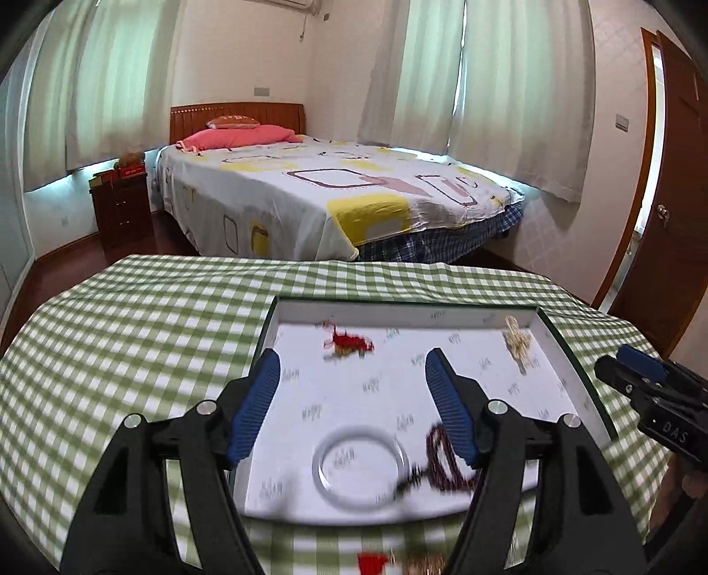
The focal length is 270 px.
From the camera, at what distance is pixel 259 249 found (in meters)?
0.64

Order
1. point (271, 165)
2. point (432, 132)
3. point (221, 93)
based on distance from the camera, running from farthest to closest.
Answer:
point (221, 93) > point (432, 132) > point (271, 165)

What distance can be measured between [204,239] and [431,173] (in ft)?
3.26

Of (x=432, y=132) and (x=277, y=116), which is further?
(x=277, y=116)

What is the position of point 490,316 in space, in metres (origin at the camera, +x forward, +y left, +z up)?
(0.306, -0.169, -0.039)

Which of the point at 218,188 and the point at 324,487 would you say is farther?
the point at 218,188

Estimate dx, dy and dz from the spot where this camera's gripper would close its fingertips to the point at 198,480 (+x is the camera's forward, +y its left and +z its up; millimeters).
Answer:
(-87, 36, -11)

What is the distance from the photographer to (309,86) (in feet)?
7.43

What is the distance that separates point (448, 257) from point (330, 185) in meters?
0.50

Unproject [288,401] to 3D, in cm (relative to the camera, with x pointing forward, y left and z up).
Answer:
(21.2, 5.5, -9.8)

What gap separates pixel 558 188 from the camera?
1151mm

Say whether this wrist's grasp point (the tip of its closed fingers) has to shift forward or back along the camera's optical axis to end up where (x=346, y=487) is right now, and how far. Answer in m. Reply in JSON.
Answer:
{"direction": "forward", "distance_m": 0.023}

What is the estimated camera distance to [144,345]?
231mm

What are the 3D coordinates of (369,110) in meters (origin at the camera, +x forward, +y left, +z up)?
(1.841, -0.129, 1.384)

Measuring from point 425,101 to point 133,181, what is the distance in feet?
6.87

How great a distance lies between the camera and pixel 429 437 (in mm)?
191

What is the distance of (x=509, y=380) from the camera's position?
24.5 centimetres

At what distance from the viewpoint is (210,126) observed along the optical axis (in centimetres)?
170.1

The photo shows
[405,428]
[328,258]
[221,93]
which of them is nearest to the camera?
[405,428]

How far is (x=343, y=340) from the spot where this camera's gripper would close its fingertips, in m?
0.14

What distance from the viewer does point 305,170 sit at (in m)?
0.73

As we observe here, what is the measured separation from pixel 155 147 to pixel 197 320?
2.15 m

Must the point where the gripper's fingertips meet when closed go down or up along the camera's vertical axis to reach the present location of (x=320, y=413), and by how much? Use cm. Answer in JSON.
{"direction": "down", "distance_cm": 7.0}

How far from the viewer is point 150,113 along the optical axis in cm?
133.2

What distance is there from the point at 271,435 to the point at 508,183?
176.8 centimetres

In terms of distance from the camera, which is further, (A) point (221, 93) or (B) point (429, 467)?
(A) point (221, 93)

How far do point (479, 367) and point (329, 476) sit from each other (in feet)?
0.62
